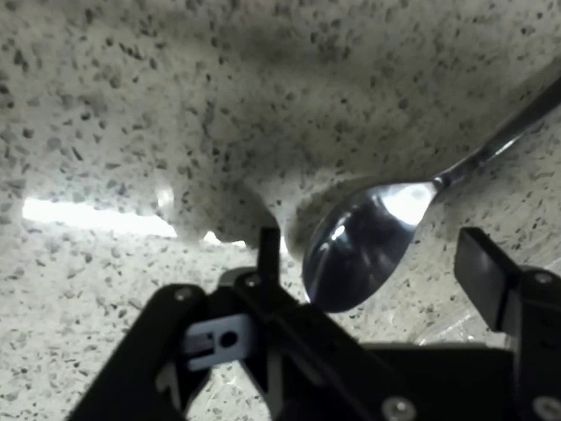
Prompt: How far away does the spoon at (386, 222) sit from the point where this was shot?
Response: roughly 162 millimetres

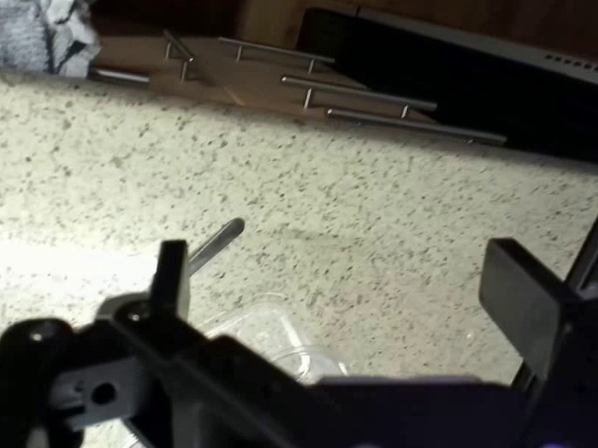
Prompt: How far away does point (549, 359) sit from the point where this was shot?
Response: roughly 135 millimetres

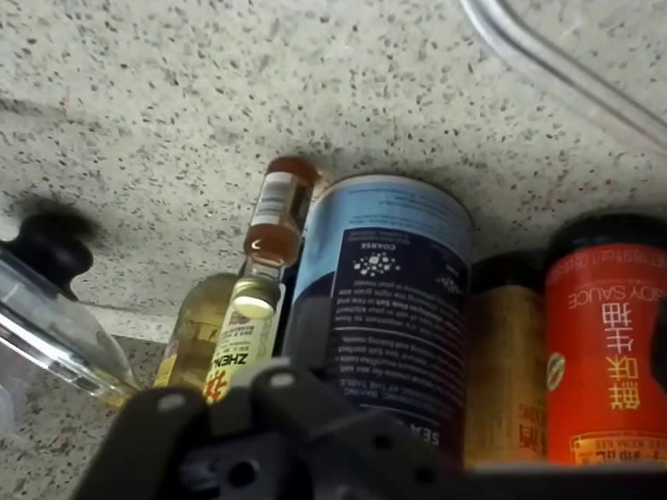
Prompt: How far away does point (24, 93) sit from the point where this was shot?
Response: roughly 303 millimetres

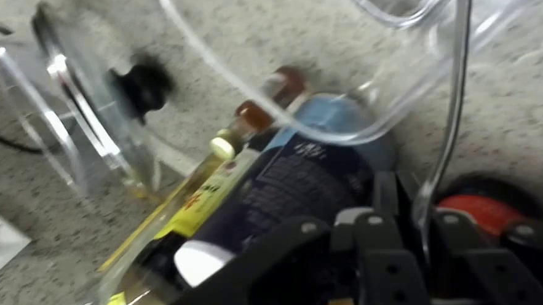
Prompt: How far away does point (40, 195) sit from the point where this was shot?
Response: roughly 519 millimetres

